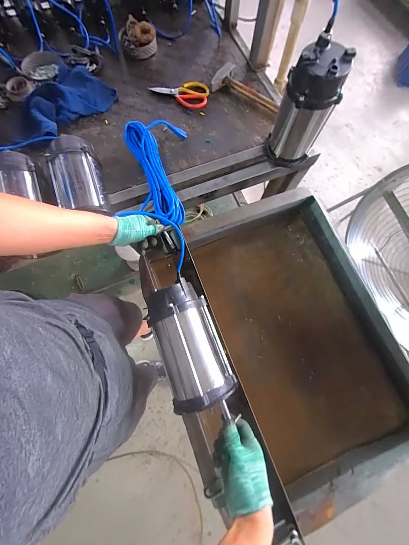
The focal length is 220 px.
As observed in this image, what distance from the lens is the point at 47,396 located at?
0.26 m

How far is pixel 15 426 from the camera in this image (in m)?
0.21

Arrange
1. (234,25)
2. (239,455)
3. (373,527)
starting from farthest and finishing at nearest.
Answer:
(373,527)
(234,25)
(239,455)

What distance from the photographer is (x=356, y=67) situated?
69.82 inches

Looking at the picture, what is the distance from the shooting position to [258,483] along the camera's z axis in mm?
353

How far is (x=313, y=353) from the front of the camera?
73.9 centimetres

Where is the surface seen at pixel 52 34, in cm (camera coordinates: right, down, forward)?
(-57.1, -89.5, 81.6)

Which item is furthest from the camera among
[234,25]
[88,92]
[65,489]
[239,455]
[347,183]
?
[347,183]

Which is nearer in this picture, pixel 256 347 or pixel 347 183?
pixel 256 347

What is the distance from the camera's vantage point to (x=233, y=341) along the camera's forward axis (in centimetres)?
79.7

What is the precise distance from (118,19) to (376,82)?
199.5cm

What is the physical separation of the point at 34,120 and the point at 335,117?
78.90 inches

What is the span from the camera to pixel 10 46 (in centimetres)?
79.9

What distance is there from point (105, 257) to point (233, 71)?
3.839 ft

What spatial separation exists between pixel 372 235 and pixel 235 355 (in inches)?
29.96

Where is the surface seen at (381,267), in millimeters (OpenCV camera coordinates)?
(759, -23, 933)

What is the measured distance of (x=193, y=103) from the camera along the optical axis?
743mm

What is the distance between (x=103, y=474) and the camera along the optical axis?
1125 mm

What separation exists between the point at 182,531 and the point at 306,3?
6.752 feet

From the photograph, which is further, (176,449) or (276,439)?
(176,449)

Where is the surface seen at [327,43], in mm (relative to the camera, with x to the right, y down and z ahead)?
(258, -483, 457)

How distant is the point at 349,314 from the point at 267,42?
0.95 metres

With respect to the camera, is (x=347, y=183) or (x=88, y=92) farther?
(x=347, y=183)
